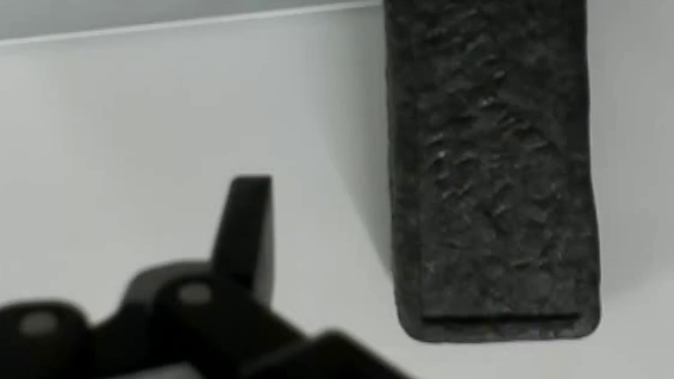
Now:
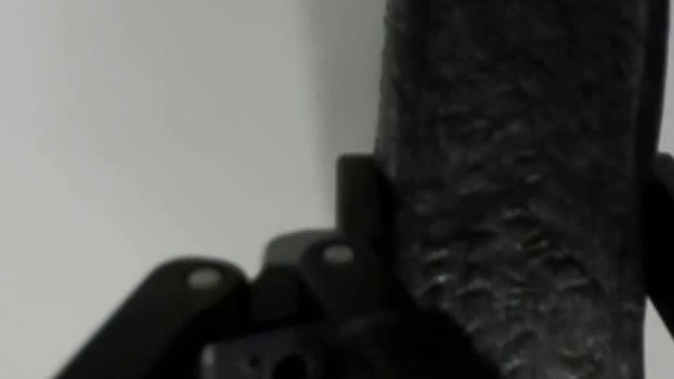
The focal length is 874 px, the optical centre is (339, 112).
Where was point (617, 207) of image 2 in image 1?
moved
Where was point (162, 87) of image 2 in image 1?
hidden
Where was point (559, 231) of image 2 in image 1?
moved
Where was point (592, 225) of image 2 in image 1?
moved
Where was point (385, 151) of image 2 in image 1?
moved
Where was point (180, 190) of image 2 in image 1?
hidden
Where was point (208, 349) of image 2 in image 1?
on the gripper
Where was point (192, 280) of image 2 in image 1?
on the gripper
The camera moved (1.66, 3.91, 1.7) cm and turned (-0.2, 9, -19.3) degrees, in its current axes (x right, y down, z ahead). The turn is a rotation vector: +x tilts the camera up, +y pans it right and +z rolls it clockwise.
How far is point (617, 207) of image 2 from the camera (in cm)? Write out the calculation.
Same point in image 1: it moved, so can't triangulate
Depth by eye: about 14.9 cm
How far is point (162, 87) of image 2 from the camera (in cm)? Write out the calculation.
Same point in image 1: hidden, so can't triangulate
Depth by eye: about 24.2 cm
